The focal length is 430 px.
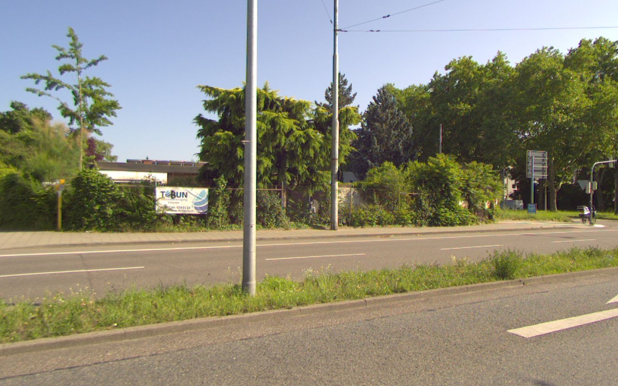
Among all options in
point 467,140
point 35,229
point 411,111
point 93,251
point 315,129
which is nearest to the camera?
point 93,251

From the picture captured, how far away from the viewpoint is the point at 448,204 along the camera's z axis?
79.5 feet

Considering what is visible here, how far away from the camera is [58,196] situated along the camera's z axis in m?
17.0

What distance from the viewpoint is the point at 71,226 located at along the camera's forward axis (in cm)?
1633

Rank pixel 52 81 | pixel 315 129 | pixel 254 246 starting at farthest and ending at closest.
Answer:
pixel 52 81 > pixel 315 129 > pixel 254 246

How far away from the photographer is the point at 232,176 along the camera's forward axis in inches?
855

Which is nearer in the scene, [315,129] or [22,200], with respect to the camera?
[22,200]

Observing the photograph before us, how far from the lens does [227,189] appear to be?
59.8 feet

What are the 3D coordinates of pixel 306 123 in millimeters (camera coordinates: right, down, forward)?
(-103, -3216, 20427)

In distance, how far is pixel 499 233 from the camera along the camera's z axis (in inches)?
772

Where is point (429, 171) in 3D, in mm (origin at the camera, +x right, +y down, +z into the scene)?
(6940, -1170, 24375)

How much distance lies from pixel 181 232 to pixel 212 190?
2156mm

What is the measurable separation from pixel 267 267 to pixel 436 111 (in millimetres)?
55853

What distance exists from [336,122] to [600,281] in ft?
47.1

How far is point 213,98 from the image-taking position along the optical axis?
19.5m

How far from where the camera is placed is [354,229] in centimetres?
1963

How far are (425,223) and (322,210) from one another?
6.53 meters

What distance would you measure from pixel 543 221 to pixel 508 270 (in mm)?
26777

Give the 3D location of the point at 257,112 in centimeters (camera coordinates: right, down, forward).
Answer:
(-233, -353, 1939)

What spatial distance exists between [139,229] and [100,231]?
1.35m

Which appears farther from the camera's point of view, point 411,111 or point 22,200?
point 411,111

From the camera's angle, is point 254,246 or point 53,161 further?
point 53,161

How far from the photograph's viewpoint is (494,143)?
47.0 m
